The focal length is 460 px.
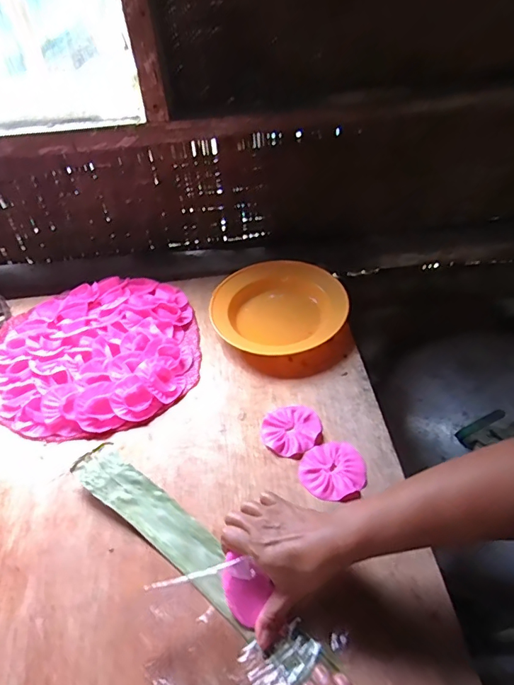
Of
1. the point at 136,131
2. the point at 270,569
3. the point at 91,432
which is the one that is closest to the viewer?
the point at 270,569

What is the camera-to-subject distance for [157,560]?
50.5cm

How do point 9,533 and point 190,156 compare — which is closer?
point 9,533

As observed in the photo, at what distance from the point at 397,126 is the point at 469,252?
360mm

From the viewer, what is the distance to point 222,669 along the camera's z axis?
1.395 ft

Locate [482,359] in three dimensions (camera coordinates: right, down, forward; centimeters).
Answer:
(38.5, 3.0, 78.6)

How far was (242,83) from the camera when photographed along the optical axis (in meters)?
0.78

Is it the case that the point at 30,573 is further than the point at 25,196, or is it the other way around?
the point at 25,196

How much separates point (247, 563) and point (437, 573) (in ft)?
0.65

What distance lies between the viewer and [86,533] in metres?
0.53

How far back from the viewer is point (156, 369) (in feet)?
2.19

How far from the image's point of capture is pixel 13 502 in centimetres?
56.4

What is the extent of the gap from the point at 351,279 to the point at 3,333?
682 mm

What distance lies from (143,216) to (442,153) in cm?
58.5

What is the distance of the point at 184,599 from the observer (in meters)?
0.47

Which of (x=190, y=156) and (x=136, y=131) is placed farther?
(x=190, y=156)

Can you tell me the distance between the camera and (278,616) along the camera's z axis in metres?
0.45

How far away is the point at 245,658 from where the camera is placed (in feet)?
1.43

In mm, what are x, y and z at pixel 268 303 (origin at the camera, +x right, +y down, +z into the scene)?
(20, -66, 777)

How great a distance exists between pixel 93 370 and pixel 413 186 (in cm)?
69.7

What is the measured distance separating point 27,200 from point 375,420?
76.1cm

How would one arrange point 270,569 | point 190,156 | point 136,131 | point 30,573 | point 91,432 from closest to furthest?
point 270,569, point 30,573, point 91,432, point 136,131, point 190,156

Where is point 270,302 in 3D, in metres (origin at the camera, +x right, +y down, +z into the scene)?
(0.023, -0.068, 0.777)
